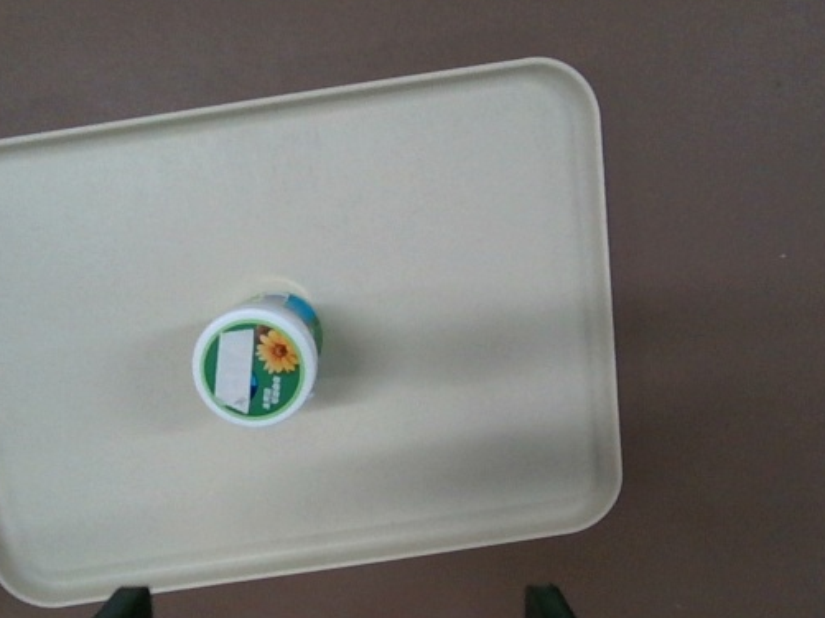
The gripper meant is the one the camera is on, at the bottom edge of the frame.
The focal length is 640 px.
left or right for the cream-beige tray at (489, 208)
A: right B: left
A
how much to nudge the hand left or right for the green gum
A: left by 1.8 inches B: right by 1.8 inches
A
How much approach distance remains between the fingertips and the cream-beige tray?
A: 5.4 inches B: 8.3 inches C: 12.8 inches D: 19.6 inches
B
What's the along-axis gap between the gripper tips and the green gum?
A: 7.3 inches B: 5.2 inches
B
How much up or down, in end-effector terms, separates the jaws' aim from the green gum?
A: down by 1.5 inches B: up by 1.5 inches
B
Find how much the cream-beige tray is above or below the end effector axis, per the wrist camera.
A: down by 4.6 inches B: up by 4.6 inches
B
